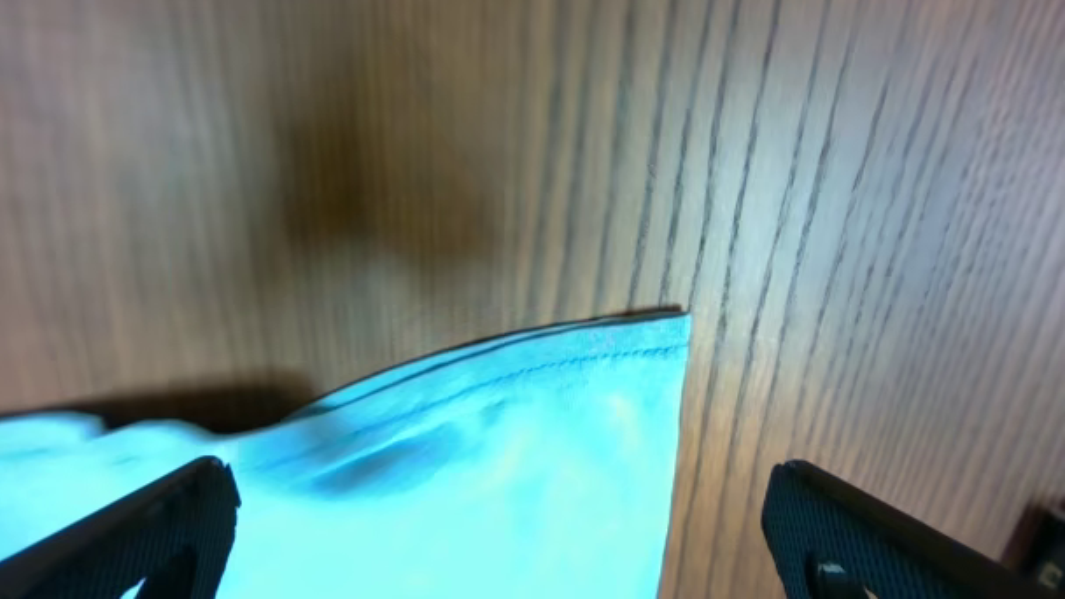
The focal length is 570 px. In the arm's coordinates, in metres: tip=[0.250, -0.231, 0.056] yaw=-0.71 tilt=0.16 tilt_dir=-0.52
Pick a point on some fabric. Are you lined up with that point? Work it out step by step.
Fabric: at (466, 479)
Spot straight below the gripper: (463, 319)
Gap right in the image: about -0.001 m
Gap up in the image: about -0.055 m
Image right, in the arm's axes = (cos(yaw), sin(yaw)) = (cos(-0.71), sin(-0.71)) = (0.758, -0.652)
Image up, in the arm's axes = (-sin(yaw), cos(yaw)) = (0.652, 0.758)
Move = gap right * image right + gap up * image up = -0.001 * (0.758, -0.652) + (-0.055) * (0.652, 0.758) = (-0.037, -0.041) m
Goal = tip + move = (0.250, -0.231) + (-0.037, -0.041) = (0.213, -0.272) m
Distance to move = sqrt((-0.037)^2 + (-0.041)^2) = 0.055 m
Lined up (within 0.02 m)? 0.055 >= 0.02, so no
